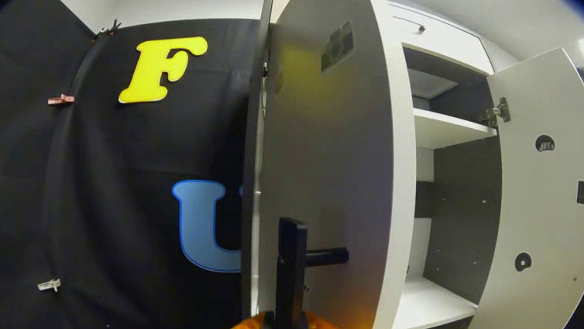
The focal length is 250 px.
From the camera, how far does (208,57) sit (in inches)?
29.67

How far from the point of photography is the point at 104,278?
58.0cm

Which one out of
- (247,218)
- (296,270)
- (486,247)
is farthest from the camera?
(486,247)

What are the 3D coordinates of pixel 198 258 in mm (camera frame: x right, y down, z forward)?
(-283, 316, 659)

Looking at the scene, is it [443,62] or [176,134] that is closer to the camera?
[443,62]

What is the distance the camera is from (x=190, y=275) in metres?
0.645

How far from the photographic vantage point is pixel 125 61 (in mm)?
694

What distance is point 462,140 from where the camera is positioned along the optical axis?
1.709 ft

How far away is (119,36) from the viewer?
0.701 metres

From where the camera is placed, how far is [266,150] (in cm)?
32.2

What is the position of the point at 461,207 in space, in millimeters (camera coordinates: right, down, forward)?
(441, 108, 526)

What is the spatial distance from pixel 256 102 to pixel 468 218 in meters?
0.563

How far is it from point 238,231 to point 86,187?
1.815ft

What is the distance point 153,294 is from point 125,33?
44.57 inches

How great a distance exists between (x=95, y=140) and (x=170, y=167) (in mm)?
315

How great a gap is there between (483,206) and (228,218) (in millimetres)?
685

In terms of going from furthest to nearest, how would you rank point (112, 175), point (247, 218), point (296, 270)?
point (112, 175), point (247, 218), point (296, 270)

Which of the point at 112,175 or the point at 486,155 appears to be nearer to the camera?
the point at 486,155

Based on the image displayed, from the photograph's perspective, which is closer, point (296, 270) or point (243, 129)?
point (296, 270)

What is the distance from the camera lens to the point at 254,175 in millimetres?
326

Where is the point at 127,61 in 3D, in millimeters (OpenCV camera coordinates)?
(-590, -460, 696)

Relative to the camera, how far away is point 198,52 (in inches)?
29.54

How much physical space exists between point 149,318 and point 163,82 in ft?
3.020
